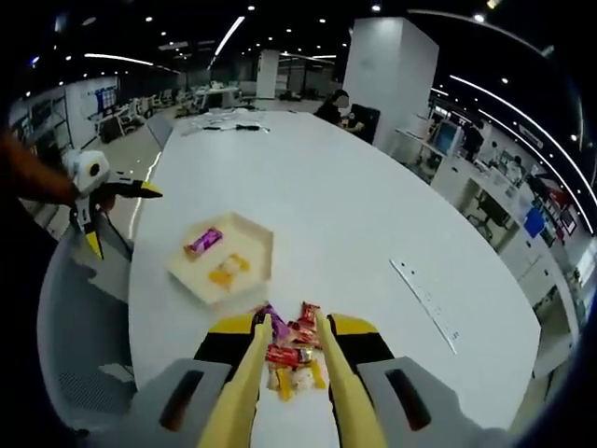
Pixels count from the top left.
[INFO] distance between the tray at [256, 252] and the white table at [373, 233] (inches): 12.0
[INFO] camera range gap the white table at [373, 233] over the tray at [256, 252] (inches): 3.8
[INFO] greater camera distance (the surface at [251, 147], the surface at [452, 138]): surface at [452, 138]
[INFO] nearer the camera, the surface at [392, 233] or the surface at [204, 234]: surface at [204, 234]
